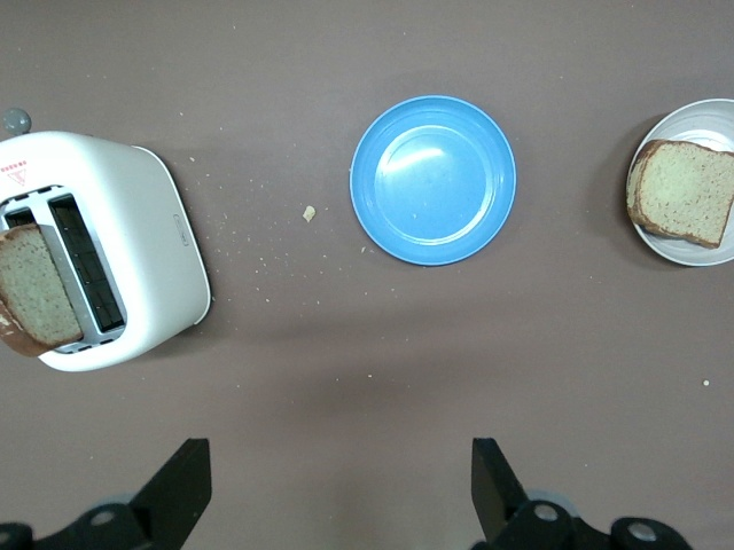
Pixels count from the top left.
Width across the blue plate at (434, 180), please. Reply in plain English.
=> About 198 millimetres.
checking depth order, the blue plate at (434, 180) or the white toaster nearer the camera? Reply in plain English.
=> That would be the white toaster.
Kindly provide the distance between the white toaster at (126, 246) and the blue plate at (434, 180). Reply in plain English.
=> About 343 millimetres.
